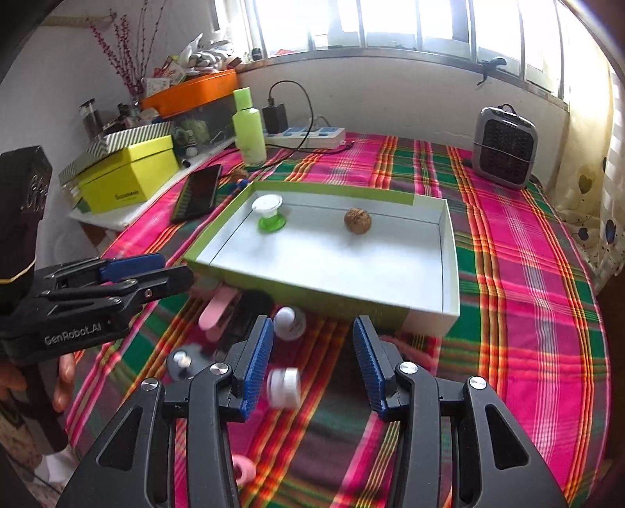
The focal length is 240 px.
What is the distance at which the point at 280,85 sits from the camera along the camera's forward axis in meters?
0.537

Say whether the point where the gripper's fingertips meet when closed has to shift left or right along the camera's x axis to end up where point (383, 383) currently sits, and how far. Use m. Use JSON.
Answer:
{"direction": "right", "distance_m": 0.023}

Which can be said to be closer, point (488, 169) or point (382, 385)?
point (382, 385)

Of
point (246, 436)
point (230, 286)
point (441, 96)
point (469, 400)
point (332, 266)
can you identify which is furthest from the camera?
point (441, 96)

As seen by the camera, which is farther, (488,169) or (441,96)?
(441,96)

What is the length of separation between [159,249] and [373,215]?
28.7 centimetres

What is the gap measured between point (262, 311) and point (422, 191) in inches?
10.26

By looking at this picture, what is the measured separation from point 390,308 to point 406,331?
0.033m

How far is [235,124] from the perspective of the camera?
14.33 inches

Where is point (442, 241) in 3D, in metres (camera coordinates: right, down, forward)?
(0.136, -0.022, 0.222)

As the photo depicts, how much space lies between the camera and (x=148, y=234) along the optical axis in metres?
0.318

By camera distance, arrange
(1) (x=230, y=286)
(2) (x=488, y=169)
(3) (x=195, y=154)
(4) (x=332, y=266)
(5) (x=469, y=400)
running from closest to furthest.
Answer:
(5) (x=469, y=400) < (1) (x=230, y=286) < (4) (x=332, y=266) < (2) (x=488, y=169) < (3) (x=195, y=154)

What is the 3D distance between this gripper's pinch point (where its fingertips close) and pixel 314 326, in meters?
0.061

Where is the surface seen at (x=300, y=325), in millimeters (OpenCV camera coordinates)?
(-8, 47, 177)

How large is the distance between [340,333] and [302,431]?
0.266 ft

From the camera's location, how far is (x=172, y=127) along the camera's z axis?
18.05 inches

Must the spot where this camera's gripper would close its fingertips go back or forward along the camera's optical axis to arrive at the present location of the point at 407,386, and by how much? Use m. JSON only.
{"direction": "back", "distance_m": 0.059}

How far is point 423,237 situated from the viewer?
0.783 feet

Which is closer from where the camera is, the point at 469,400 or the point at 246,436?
the point at 469,400

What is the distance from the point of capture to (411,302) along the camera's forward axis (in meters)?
0.189

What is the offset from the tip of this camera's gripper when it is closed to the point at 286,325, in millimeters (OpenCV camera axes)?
(-18, 7, 33)

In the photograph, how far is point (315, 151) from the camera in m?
0.432

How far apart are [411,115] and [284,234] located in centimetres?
48.7

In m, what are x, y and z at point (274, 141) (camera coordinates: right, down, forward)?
(-0.080, -0.262, 0.471)

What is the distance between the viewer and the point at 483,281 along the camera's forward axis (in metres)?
0.191

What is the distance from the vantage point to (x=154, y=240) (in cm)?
30.4

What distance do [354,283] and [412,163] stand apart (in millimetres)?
287
